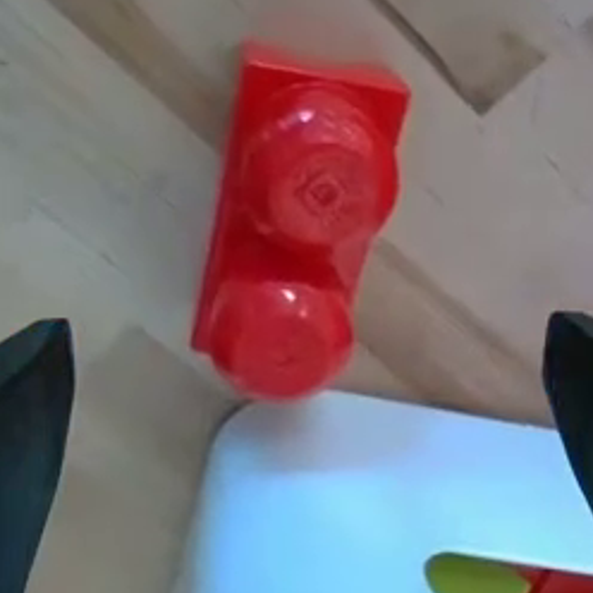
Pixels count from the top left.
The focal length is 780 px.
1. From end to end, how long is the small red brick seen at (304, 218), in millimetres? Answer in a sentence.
End to end, the small red brick seen at (304, 218) spans about 63 mm.
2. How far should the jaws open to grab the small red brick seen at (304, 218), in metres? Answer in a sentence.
The real-world width of the small red brick seen at (304, 218) is close to 0.030 m.
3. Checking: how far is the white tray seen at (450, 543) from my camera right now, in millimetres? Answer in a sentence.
The distance between the lens and the white tray seen at (450, 543) is 145 mm.
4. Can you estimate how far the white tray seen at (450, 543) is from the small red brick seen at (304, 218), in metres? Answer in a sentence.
The segment joining the small red brick seen at (304, 218) and the white tray seen at (450, 543) has a length of 0.067 m.
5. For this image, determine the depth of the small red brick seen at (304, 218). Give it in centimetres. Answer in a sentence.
From where the picture was taken, the small red brick seen at (304, 218) is about 13.6 cm away.
